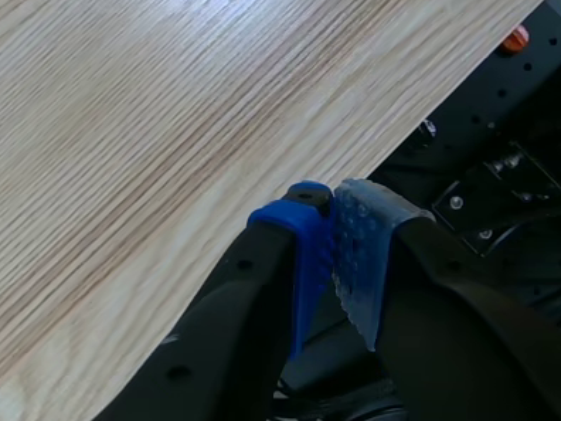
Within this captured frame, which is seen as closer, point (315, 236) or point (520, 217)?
point (315, 236)

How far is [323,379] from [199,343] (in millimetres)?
345

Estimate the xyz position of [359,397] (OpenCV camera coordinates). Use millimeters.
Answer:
(53, 127, 383)

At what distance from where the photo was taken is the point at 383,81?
19.1 cm

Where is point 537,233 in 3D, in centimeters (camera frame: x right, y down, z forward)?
(18.9, 1.7, 40.7)

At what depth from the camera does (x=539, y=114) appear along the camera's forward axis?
0.36 metres

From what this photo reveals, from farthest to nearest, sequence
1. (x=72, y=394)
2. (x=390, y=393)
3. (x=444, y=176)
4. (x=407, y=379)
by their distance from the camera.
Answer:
(x=444, y=176) → (x=390, y=393) → (x=72, y=394) → (x=407, y=379)

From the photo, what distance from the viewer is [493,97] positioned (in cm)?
40.6

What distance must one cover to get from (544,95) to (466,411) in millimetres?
363

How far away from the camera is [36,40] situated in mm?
188

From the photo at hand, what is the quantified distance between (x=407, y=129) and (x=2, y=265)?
142 millimetres

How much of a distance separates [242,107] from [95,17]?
60 mm

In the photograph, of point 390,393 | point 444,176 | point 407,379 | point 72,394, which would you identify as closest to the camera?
point 407,379

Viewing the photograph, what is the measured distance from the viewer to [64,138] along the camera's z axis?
7.31 inches

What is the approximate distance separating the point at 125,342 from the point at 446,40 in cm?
15.0

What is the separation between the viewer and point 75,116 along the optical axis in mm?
186

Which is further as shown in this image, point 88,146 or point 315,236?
point 88,146

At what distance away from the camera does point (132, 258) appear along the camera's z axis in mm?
184

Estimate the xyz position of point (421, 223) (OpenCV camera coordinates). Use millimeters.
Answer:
(26, 2, 101)

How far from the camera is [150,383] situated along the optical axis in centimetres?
6.7

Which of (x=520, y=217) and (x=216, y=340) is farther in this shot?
(x=520, y=217)

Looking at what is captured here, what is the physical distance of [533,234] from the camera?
407 mm

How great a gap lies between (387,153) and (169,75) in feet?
0.26
